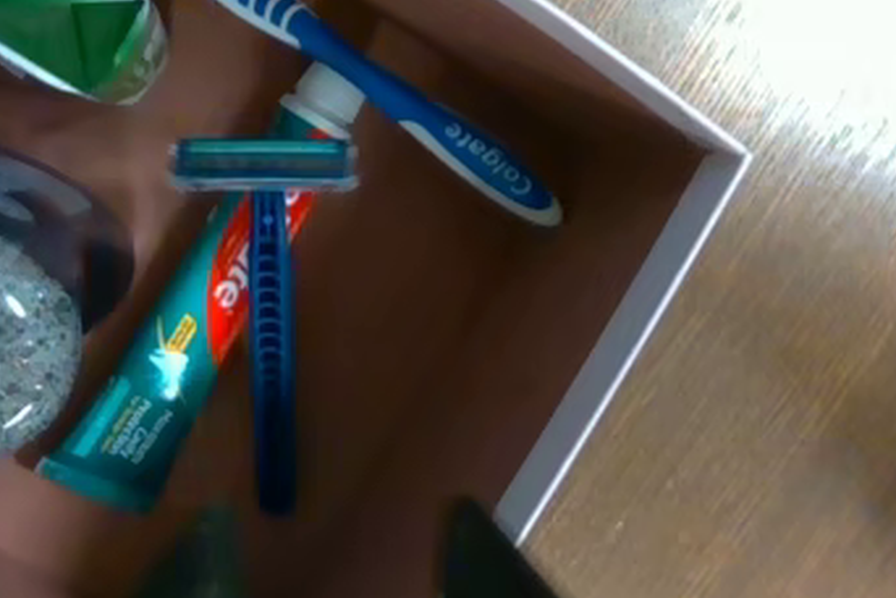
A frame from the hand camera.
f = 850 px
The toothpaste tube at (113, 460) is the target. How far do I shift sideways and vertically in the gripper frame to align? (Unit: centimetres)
6.3cm to the left, then 8.6cm down
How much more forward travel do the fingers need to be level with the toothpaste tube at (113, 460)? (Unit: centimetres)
11.4cm
